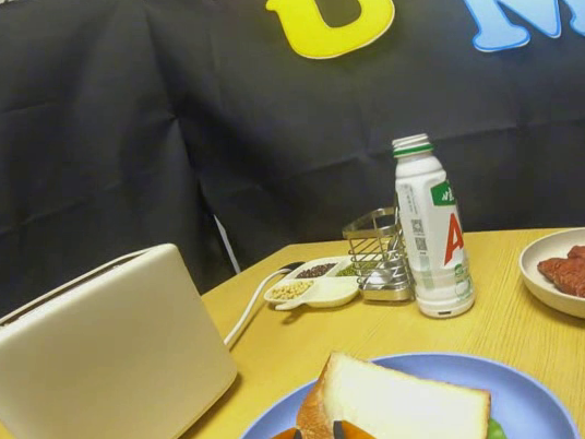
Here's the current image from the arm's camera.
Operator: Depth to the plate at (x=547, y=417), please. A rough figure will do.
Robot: 13 centimeters
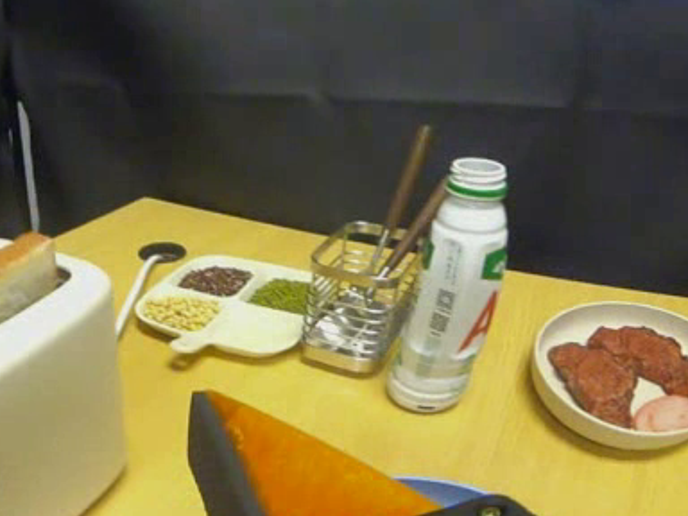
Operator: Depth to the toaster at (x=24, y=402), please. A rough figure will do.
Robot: 21 centimeters
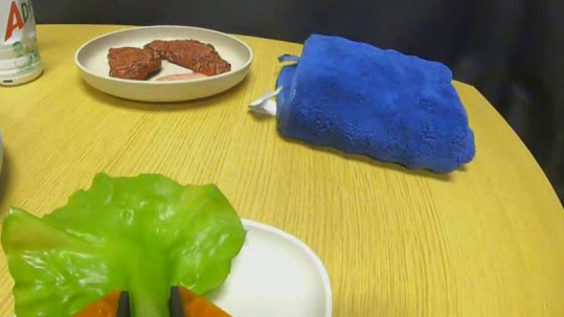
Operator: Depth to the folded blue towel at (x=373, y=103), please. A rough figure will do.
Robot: 27 centimeters
